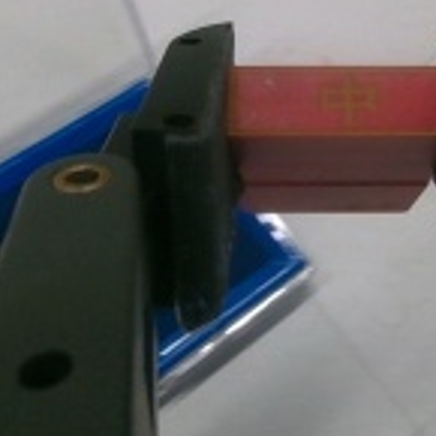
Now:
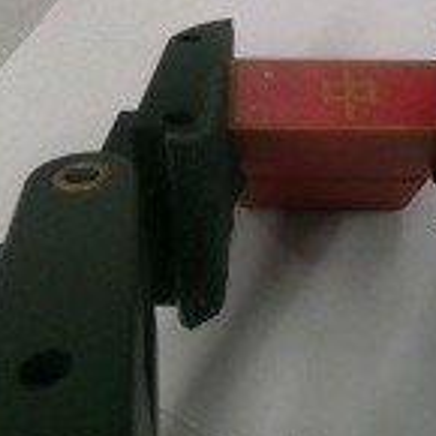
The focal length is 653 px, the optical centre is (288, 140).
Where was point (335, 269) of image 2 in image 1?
out of view
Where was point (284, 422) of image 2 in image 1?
out of view
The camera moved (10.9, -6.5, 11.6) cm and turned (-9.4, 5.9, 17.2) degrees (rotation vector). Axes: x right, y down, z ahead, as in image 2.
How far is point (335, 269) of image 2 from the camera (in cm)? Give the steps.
Same point in image 1: out of view, so can't triangulate
Estimated depth ≈ 12.1 cm
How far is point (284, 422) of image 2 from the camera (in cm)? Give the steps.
Same point in image 1: out of view, so can't triangulate
Estimated depth ≈ 11.2 cm
